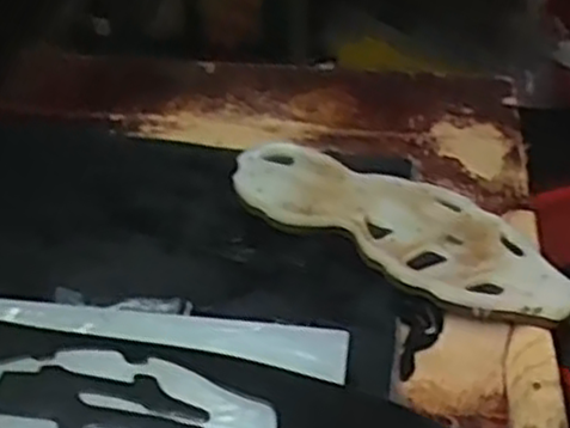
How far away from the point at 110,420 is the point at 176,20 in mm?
1211

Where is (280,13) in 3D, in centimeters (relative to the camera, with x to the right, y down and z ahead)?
(-1.0, -39.2, 172.5)

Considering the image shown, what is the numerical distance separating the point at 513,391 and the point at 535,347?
0.04 metres

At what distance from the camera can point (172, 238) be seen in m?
0.69

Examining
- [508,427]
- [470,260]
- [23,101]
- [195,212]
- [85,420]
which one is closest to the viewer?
[85,420]

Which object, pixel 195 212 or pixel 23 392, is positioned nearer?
pixel 23 392

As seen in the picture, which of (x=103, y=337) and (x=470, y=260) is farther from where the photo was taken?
(x=470, y=260)

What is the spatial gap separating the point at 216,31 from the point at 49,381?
1343 mm

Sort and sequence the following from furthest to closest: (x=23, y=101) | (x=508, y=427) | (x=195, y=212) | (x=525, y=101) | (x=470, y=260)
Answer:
1. (x=525, y=101)
2. (x=23, y=101)
3. (x=195, y=212)
4. (x=470, y=260)
5. (x=508, y=427)

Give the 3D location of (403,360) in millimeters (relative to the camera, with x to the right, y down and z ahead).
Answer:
(82, 102, 601)

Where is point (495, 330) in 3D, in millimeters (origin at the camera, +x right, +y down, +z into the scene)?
(149, 83, 617)

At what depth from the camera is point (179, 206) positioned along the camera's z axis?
720 millimetres

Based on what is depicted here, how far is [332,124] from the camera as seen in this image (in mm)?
808

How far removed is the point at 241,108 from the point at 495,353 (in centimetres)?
35.2

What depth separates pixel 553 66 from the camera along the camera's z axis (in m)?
1.74

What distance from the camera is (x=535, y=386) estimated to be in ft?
1.84

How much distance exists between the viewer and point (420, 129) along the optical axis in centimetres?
79.6

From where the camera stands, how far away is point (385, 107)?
32.00 inches

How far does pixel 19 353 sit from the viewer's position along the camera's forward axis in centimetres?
53.8

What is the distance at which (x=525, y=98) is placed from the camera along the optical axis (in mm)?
1749

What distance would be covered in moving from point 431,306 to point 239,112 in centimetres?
29.8

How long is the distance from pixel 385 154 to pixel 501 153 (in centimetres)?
10.1

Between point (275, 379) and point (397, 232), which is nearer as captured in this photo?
point (275, 379)
